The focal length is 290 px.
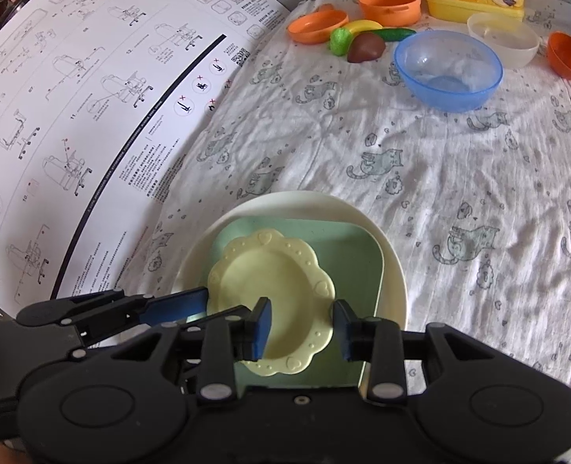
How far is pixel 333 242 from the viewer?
20.4cm

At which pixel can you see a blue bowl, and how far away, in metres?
(447, 70), 0.245 metres

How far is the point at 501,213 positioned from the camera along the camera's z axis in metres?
0.172

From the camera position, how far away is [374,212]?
21.6 centimetres

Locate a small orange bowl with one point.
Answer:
(569, 57)

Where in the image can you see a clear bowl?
[504, 43]

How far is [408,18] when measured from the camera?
28.8 cm

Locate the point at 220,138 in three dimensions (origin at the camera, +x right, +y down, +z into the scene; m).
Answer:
(-0.080, -0.113, 0.336)

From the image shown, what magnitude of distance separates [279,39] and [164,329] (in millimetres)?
454

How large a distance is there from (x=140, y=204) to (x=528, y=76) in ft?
1.660

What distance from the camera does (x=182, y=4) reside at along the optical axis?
0.391 meters

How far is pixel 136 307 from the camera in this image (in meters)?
0.171

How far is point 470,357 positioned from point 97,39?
1.869ft

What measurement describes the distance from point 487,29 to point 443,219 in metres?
0.279

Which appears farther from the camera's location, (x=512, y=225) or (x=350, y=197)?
(x=350, y=197)

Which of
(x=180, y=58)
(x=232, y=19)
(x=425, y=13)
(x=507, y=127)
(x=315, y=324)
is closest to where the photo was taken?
(x=315, y=324)

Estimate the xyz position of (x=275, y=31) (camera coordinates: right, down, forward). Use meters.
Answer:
(-0.023, -0.355, 0.431)

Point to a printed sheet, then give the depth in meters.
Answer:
(74, 114), 0.317 meters

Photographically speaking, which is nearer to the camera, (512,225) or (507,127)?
(512,225)

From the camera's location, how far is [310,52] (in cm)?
34.3

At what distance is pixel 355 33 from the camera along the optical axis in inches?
12.18
